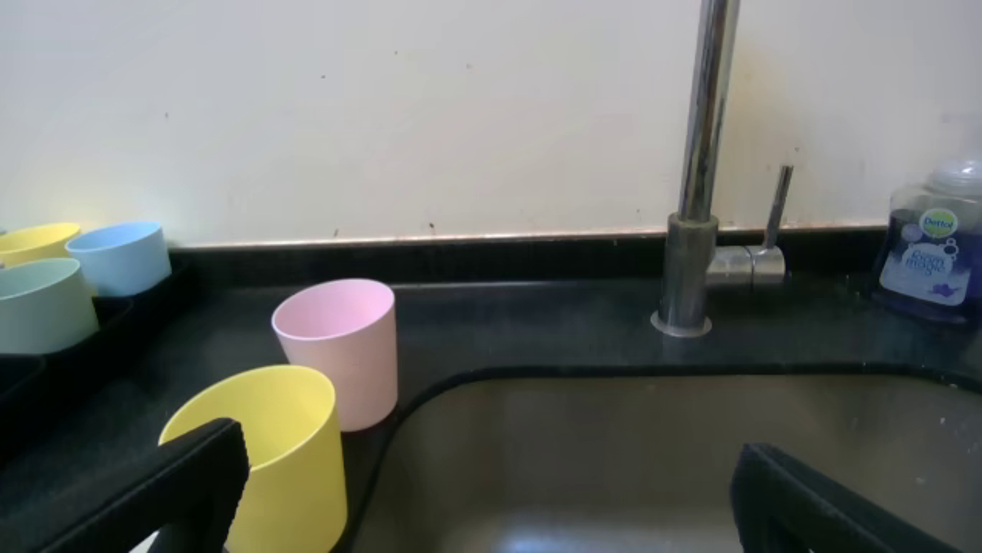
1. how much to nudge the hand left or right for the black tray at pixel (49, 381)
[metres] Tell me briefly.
For the black tray: 0.312 m to the left.
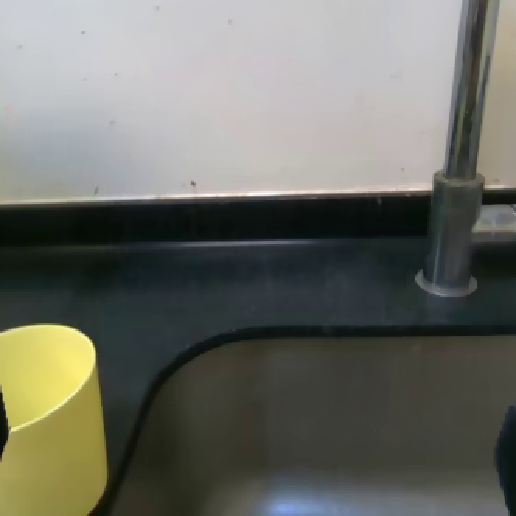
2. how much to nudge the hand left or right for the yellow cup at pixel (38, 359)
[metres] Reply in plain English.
For the yellow cup at pixel (38, 359): 0.117 m to the left.
